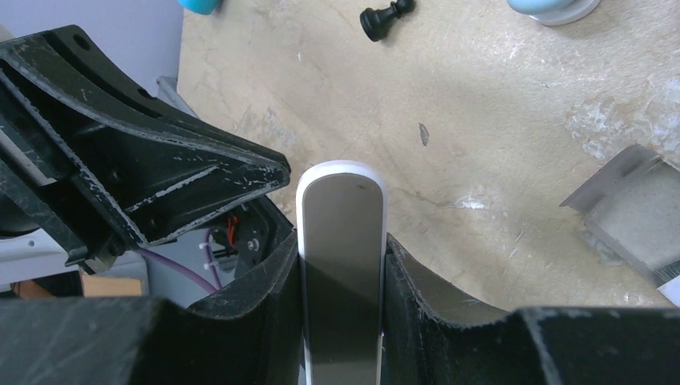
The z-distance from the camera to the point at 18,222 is 6.4 in.
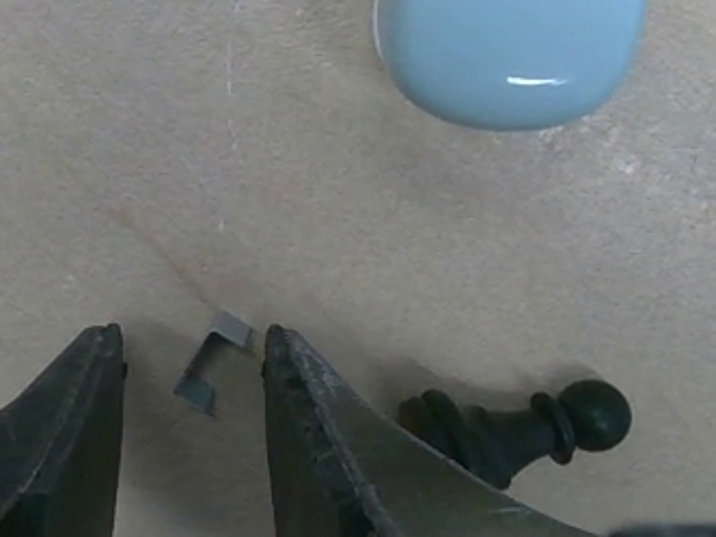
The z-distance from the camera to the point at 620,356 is 6.1 in.
